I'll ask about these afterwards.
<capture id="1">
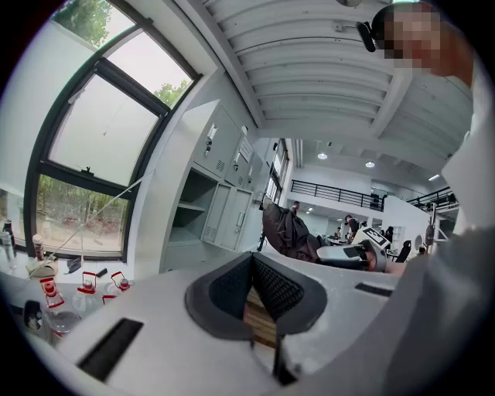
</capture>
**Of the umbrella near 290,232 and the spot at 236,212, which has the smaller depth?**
the umbrella near 290,232

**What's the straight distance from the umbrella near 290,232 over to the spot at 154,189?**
834 mm

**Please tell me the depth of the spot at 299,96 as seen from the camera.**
1275 mm

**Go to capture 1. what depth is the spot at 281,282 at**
67 mm

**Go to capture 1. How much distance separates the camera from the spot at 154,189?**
646 mm

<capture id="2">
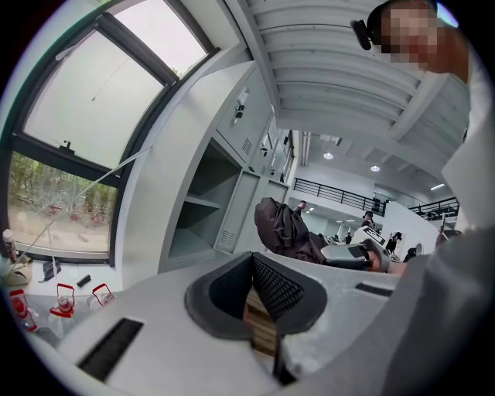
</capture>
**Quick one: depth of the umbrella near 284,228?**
187 mm

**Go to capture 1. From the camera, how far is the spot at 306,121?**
1616 mm

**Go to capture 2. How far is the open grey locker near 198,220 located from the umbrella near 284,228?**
549 mm

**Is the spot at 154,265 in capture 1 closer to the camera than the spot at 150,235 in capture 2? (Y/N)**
N

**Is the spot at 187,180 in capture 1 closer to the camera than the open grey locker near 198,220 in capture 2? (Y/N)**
N

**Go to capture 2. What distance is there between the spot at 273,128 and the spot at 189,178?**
685 mm

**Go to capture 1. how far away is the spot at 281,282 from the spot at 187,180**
1082 mm

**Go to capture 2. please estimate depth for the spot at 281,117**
1652 mm

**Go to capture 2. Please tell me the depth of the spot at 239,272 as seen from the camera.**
83 mm

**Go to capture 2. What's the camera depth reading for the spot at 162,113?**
605 mm

